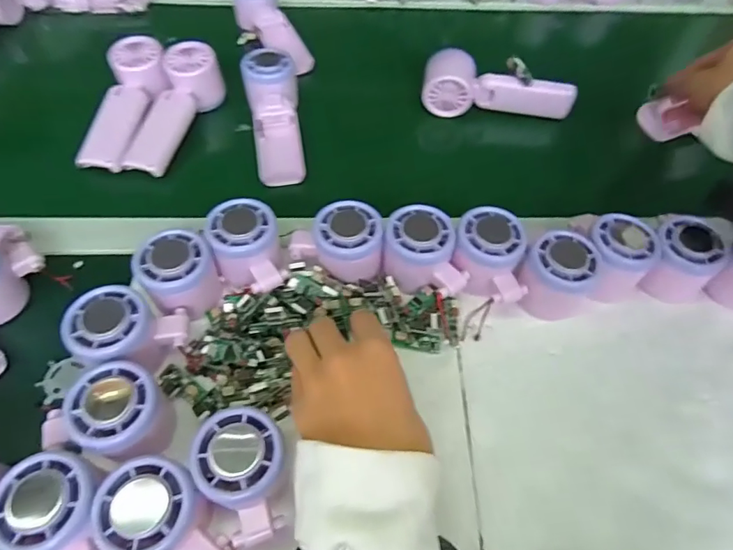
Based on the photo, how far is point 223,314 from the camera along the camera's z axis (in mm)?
399

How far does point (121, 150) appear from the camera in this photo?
20.00 inches

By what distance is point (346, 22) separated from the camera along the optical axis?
32.34 inches

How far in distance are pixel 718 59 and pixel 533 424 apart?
0.34 m

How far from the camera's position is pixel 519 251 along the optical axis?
1.309 ft

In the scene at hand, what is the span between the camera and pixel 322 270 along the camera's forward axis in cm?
40.4

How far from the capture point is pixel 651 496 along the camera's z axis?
0.35m

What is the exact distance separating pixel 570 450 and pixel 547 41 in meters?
0.63

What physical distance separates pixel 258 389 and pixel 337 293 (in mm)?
95

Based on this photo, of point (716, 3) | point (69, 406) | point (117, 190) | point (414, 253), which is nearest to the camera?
point (69, 406)

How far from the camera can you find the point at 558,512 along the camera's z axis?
0.34 meters

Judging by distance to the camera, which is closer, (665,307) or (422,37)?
(665,307)

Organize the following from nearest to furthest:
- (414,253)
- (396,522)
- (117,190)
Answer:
(396,522) → (414,253) → (117,190)

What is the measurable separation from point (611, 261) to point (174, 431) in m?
0.35

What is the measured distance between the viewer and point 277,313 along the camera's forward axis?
387mm

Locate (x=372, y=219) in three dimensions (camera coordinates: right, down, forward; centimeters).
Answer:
(0.5, -4.5, 40.3)

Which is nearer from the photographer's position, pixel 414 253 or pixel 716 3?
pixel 414 253

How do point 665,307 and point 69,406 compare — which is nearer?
point 69,406

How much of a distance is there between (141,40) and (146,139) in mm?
125

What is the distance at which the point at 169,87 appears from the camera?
548 mm

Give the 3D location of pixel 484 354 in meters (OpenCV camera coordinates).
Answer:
(0.094, 0.063, 0.400)

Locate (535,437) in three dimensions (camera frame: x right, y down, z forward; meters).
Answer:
(0.124, 0.119, 0.367)

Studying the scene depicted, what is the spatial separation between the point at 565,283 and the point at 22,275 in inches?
17.05
